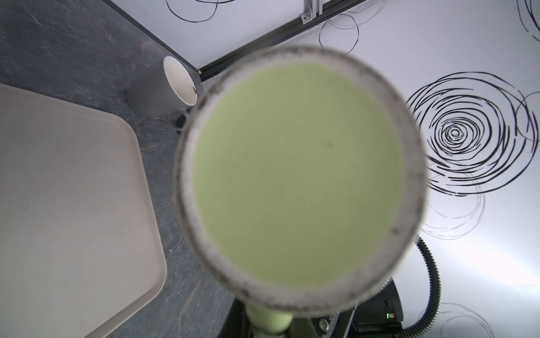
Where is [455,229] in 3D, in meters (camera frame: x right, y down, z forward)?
(0.531, 0.154, 0.533)

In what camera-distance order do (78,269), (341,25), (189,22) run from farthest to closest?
(341,25)
(189,22)
(78,269)

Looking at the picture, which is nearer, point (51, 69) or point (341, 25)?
point (51, 69)

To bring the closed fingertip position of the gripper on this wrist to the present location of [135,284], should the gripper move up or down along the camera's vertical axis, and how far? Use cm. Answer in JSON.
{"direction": "down", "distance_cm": 10.2}

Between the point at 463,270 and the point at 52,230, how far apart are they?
873 mm

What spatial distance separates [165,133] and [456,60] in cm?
78.8

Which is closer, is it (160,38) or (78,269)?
(78,269)

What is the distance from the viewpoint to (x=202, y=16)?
0.498 metres

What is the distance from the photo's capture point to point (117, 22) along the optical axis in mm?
371

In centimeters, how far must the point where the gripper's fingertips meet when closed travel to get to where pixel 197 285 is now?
35.9

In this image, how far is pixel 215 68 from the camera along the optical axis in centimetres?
67.3

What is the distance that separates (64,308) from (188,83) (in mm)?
339

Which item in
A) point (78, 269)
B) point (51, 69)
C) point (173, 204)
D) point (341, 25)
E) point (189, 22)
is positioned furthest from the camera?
point (341, 25)

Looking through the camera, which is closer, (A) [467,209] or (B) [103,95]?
(B) [103,95]

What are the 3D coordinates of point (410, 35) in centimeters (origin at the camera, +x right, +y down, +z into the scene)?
(41.7, -37.2, 55.2)

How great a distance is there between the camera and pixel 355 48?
1.928 feet

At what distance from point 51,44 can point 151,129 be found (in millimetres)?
160

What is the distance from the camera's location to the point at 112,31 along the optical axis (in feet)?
1.163

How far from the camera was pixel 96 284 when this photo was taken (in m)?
0.227

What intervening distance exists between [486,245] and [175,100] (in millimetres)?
840

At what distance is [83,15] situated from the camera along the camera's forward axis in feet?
1.014

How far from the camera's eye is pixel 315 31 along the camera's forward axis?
2.020 ft

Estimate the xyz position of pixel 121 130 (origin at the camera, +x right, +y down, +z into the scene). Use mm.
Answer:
(-242, -62, 311)

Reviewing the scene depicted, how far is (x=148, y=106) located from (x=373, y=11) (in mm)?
681

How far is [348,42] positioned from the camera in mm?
592

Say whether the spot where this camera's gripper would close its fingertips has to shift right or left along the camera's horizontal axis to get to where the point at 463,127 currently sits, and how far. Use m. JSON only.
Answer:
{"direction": "right", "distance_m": 0.544}

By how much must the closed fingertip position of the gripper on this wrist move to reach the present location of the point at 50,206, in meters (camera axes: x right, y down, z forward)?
(-0.241, -0.013, 0.113)
